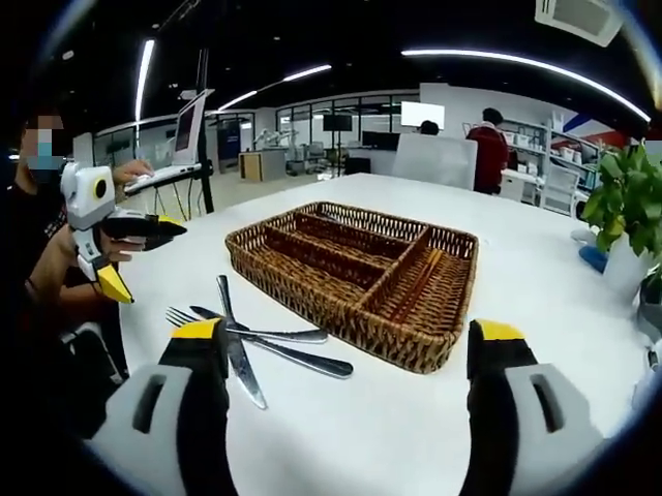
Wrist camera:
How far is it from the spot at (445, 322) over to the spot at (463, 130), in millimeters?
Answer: 4697 millimeters
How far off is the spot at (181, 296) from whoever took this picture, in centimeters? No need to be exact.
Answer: 25 centimeters
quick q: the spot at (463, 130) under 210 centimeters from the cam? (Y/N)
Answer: N
